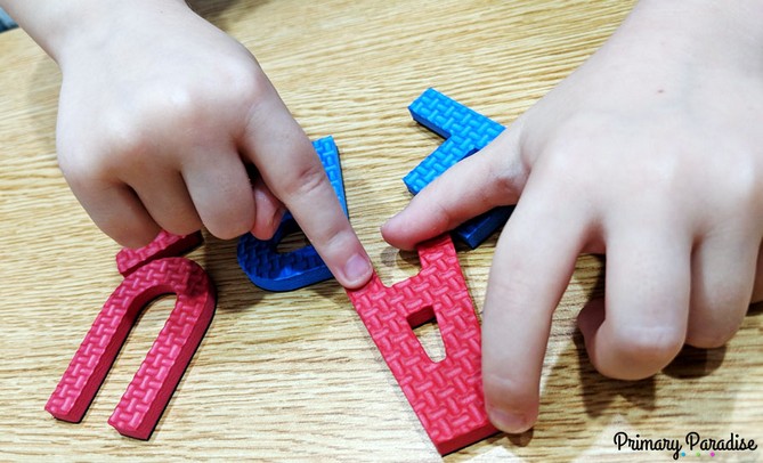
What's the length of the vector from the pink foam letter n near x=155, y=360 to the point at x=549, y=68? ~118 millimeters
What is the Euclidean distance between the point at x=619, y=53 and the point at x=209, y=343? ~111 millimeters
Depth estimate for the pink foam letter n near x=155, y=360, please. ~200 millimeters
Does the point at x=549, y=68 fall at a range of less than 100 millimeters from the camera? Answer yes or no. no
